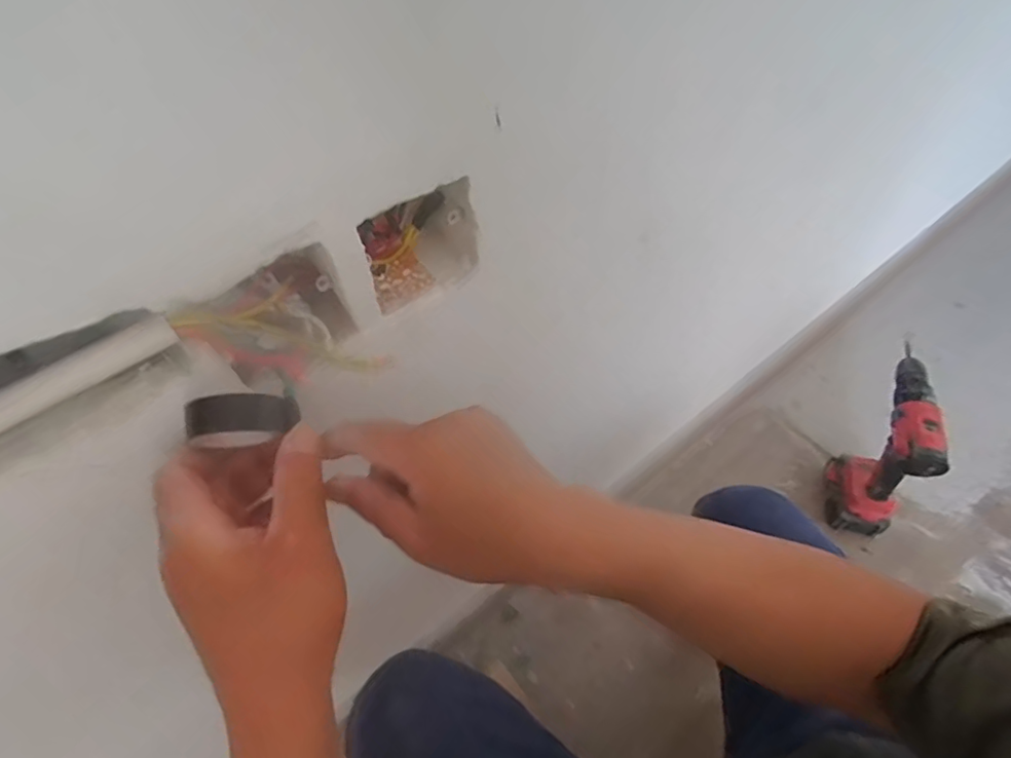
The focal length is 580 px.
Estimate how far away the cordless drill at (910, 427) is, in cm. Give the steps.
Edge pixels: (926, 368), (828, 524)
Actual size ~ 26.0 cm
Size in pixels = sqrt((926 - 828)**2 + (524 - 368)**2) = 184 px
Distance from the camera = focal length * actual size / size in pixels = 580 * 26.0 / 184 = 82.0 cm
